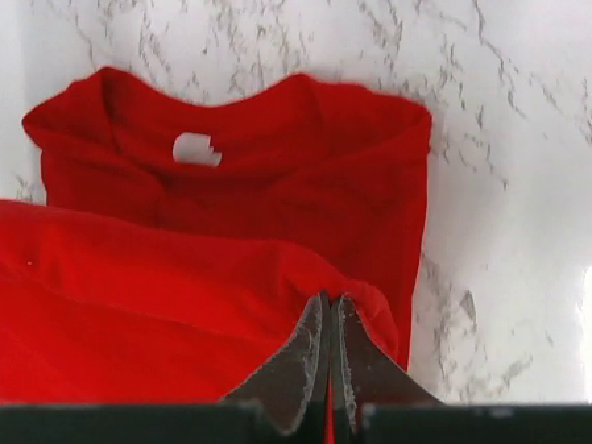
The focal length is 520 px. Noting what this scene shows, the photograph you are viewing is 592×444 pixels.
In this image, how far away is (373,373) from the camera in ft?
0.292

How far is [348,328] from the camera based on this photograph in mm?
116

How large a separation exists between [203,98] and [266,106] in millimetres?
45

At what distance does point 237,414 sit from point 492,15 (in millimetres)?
247

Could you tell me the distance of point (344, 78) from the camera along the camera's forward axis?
0.268 metres

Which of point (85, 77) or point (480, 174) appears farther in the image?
point (85, 77)

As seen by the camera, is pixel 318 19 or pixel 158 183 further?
pixel 158 183

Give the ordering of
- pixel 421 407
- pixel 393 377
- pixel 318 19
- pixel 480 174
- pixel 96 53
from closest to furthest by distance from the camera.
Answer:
pixel 421 407 < pixel 393 377 < pixel 480 174 < pixel 318 19 < pixel 96 53

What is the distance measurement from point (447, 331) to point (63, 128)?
26.2cm

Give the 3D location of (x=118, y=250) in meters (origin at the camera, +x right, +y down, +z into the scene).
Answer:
(-0.065, 0.011, 0.193)

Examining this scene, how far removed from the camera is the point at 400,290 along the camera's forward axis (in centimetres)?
25.3

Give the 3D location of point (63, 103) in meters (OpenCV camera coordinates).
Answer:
(-0.143, -0.073, 0.333)

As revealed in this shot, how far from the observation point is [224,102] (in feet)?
0.980

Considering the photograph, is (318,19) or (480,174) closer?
(480,174)

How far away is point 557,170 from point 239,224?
166 millimetres

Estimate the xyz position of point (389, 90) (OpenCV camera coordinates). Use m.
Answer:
(0.047, -0.066, 0.259)

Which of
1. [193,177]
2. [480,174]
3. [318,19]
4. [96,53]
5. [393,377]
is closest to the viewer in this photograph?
[393,377]

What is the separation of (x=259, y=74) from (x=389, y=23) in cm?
7.6

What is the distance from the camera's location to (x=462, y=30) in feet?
0.792

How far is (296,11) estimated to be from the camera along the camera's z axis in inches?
10.85

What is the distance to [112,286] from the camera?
0.195 metres

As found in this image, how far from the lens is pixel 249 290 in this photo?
173 millimetres

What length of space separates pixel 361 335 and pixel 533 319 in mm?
164
